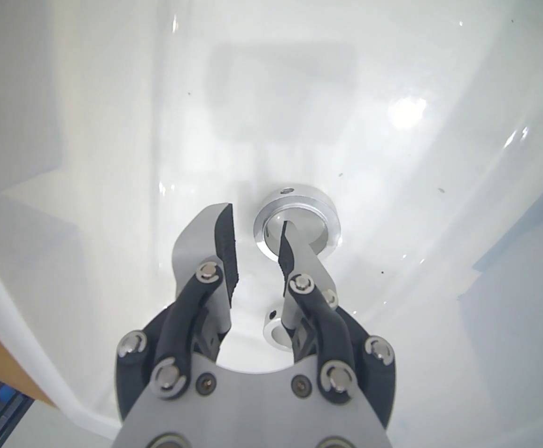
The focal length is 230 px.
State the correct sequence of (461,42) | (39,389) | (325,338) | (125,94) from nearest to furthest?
(325,338), (461,42), (125,94), (39,389)

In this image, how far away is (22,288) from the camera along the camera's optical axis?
220 mm

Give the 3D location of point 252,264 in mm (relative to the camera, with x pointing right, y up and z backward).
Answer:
(-14, -30, -164)

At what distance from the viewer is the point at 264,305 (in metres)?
0.186

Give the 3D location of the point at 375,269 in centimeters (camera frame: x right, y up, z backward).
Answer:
(7.0, -3.0, -15.4)

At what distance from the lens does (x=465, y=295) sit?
0.158 m

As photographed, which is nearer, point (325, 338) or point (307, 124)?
point (325, 338)

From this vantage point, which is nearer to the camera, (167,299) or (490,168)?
(490,168)

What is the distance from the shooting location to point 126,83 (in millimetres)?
111

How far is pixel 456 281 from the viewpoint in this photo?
153mm

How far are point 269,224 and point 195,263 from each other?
64 mm

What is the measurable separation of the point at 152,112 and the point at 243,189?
66mm

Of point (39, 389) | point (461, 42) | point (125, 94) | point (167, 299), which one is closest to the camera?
point (461, 42)

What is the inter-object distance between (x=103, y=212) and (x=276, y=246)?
133 mm

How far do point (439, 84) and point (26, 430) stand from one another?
1003 mm

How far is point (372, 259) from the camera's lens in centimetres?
15.1

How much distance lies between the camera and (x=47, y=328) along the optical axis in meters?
0.228

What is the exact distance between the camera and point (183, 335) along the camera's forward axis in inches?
2.55

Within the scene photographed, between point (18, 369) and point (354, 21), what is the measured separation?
0.553 m

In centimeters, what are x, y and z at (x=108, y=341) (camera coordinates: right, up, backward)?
(-21.4, -15.5, -26.6)

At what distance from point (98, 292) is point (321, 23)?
0.918 feet

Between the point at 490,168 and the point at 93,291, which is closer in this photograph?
the point at 490,168

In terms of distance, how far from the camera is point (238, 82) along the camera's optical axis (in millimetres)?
107
